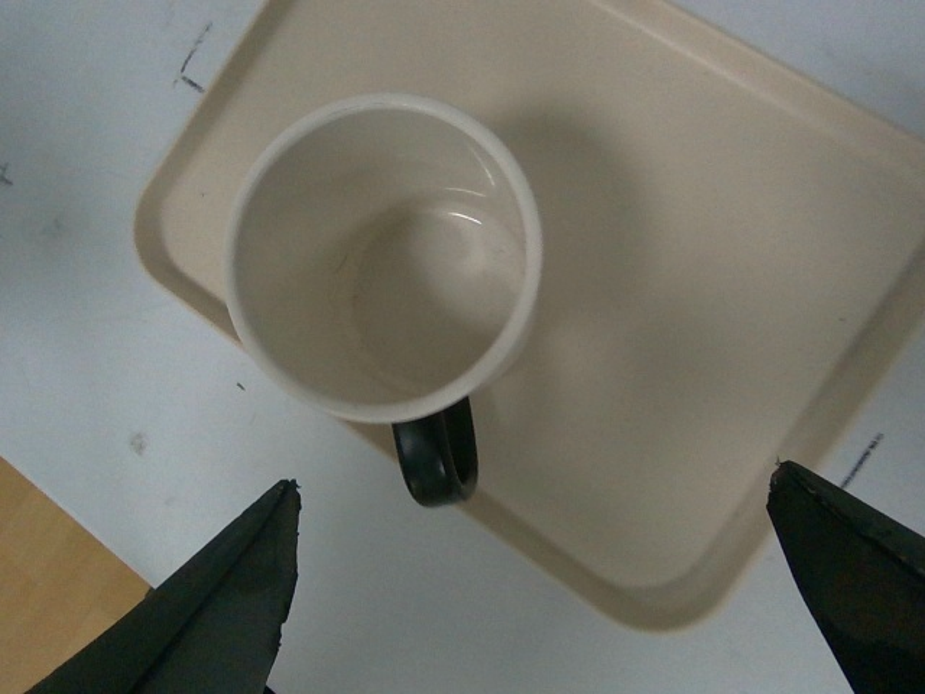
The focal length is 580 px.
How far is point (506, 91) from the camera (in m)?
0.254
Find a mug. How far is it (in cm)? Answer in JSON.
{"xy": [383, 252], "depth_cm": 25.5}
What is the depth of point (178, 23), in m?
0.280
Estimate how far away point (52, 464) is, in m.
0.281
